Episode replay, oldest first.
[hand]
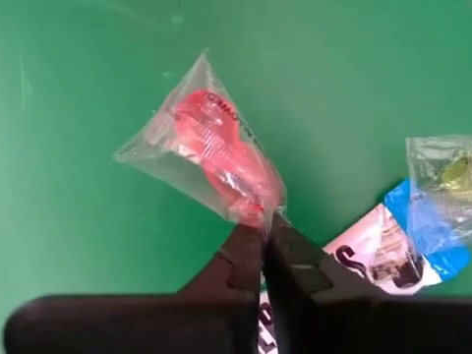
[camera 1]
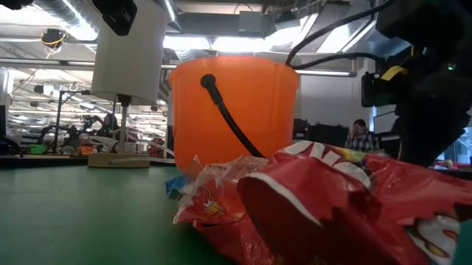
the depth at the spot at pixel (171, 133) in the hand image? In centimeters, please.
Around 11.3 centimeters.

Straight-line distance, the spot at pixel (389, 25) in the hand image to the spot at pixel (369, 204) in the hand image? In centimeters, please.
Just about 6.3 centimeters.

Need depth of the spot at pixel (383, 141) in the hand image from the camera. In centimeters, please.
Somewhere near 11.0 centimeters.

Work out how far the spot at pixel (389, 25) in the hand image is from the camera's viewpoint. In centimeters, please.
I'd estimate 11.0 centimeters.

